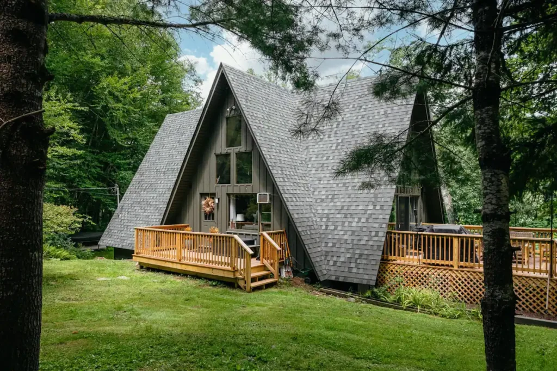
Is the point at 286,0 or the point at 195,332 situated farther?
the point at 195,332

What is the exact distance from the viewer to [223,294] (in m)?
8.43

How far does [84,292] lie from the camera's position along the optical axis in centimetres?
823

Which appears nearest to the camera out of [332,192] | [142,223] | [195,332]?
[195,332]

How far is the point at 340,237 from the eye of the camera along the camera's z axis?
32.6 ft

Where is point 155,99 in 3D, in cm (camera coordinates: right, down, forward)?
(-861, -599, 2503)

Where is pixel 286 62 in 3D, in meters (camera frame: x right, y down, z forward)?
(0.10, -1.62, 4.72)

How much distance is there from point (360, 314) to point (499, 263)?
4.41 m

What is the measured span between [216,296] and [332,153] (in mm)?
5856

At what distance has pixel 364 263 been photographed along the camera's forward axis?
9.23 meters

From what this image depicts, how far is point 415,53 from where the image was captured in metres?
4.41

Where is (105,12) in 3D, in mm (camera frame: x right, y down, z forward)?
(-2658, -2658, 5512)

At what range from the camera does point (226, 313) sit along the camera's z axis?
6758 mm

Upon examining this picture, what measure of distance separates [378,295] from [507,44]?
6.46 metres

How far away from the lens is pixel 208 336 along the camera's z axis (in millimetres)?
5270

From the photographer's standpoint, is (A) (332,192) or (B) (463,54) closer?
(B) (463,54)

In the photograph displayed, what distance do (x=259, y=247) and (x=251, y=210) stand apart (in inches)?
49.8

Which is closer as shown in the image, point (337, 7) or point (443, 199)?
point (337, 7)

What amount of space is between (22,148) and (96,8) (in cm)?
448

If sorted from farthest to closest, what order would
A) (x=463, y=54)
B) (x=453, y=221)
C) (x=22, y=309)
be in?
(x=453, y=221), (x=463, y=54), (x=22, y=309)

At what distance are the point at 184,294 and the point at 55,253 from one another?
8.20 metres

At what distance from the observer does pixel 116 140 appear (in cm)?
2219

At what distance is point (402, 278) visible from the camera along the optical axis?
9.39m
